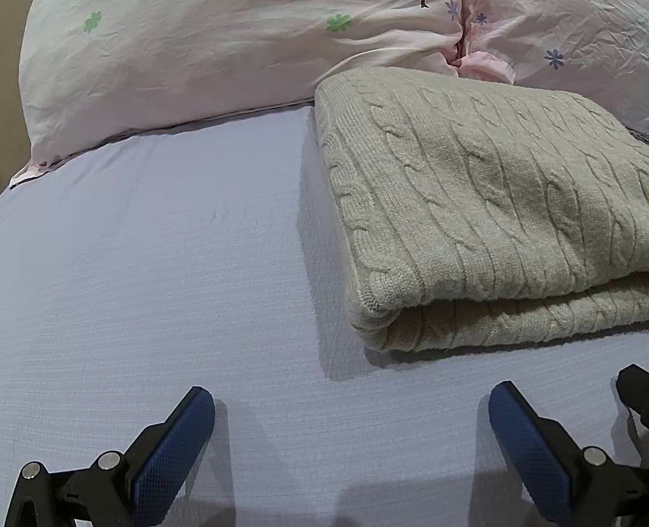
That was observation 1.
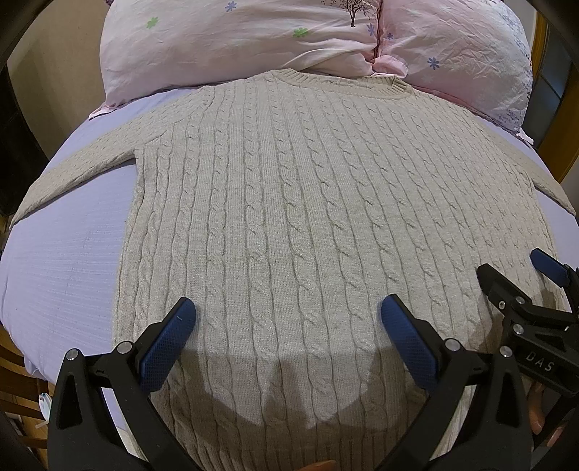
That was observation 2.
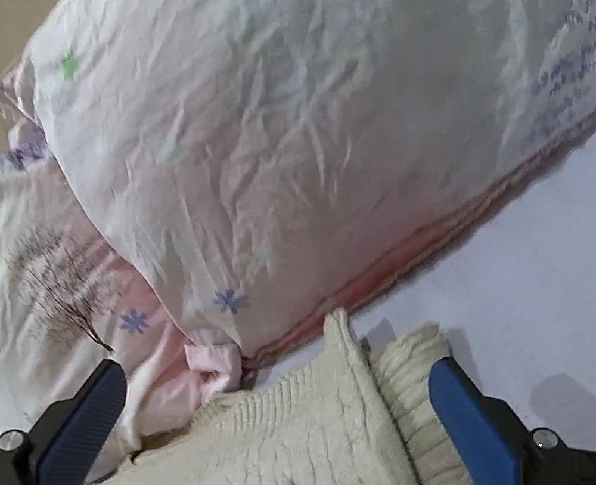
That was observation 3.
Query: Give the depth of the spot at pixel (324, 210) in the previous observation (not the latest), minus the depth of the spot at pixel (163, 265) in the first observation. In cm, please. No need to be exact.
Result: -2 centimeters
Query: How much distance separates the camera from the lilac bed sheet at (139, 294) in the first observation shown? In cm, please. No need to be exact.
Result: 15 centimeters
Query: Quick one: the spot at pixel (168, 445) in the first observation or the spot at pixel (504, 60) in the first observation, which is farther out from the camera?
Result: The spot at pixel (504, 60) in the first observation
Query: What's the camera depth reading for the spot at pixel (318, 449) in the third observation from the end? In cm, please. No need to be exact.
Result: 10 centimeters
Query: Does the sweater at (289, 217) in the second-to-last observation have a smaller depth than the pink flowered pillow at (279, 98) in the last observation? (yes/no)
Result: Yes
